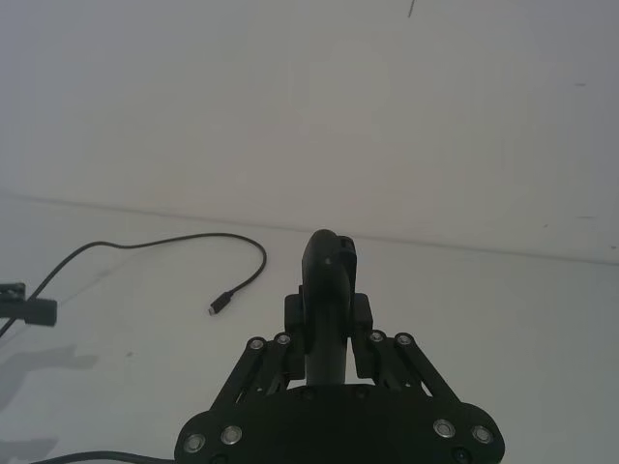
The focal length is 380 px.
distance camera pixel (380, 281)
Answer: 49.6 cm
Measure the straight-line distance from pixel (380, 281) to pixel (79, 89).
Answer: 55.4 cm
distance pixel (568, 411) and pixel (533, 243)
Answer: 30.9 cm
Let me know the depth of pixel (331, 25).
Answer: 49.5 cm
Is pixel (79, 89) more distant from the camera than 100 cm? Yes or no?
Answer: no
distance from camera to pixel (81, 260)?
Answer: 51.6 cm
is pixel (533, 243) behind pixel (144, 419) depth-wise
Yes or no?
Answer: yes
Let me check the distance from pixel (331, 25) to pixel (144, 419).
Answer: 49.1 cm
